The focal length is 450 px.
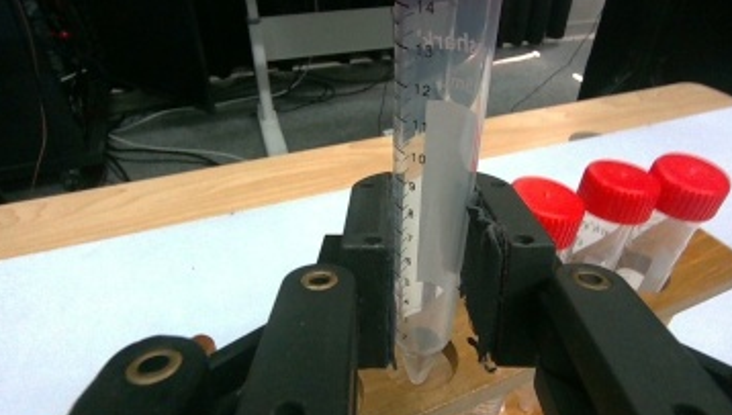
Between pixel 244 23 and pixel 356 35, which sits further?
pixel 244 23

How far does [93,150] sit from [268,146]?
520 mm

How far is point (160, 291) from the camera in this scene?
10.45 inches

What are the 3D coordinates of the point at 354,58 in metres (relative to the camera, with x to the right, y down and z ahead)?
(-0.053, -0.731, 2.161)

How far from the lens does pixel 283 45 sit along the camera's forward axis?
62.32 inches

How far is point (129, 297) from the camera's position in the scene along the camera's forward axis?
0.262 m

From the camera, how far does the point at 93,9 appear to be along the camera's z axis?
1.593 metres

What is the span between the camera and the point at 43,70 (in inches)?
43.40

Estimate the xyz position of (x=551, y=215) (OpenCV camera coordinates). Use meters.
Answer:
(0.047, 0.002, 0.111)

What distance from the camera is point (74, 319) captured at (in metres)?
0.250

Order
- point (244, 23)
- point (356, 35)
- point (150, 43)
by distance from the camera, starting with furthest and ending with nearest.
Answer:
point (244, 23)
point (356, 35)
point (150, 43)

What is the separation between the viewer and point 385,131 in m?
1.655

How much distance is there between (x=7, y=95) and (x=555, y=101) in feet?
6.021

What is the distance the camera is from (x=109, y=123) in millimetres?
1689

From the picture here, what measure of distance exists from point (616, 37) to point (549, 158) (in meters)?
1.198

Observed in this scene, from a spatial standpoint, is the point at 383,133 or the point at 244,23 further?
the point at 244,23

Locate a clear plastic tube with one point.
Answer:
(440,146)

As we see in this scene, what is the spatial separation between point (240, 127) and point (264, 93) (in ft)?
0.612
